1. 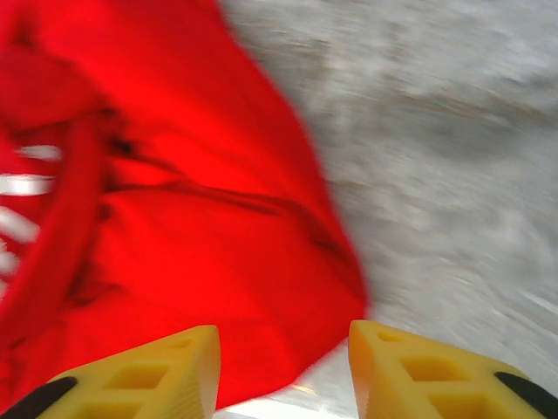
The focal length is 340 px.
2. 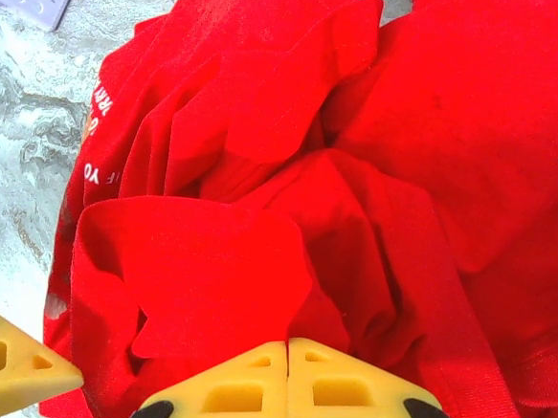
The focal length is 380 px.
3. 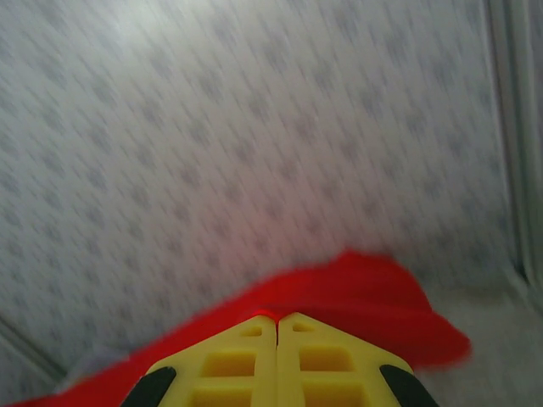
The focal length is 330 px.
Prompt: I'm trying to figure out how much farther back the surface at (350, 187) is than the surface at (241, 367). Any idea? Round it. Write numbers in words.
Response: fifty-four centimetres

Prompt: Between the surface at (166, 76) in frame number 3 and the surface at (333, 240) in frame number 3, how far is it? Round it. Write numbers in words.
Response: forty-three centimetres

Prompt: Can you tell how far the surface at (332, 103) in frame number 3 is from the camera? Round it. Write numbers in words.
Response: fifty-five centimetres

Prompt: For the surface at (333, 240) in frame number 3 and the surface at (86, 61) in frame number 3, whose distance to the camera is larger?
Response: the surface at (333, 240) in frame number 3

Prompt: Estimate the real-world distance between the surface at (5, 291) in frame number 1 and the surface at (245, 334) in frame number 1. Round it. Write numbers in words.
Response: thirteen centimetres

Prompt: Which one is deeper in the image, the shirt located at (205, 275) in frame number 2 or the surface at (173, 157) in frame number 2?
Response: the surface at (173, 157) in frame number 2

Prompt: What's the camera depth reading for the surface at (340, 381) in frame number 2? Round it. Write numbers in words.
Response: seven centimetres

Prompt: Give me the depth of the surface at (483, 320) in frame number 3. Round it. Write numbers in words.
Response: sixty centimetres

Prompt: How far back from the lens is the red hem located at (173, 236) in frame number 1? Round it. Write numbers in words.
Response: nineteen centimetres

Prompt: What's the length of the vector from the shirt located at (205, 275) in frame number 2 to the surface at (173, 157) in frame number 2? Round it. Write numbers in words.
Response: seven centimetres

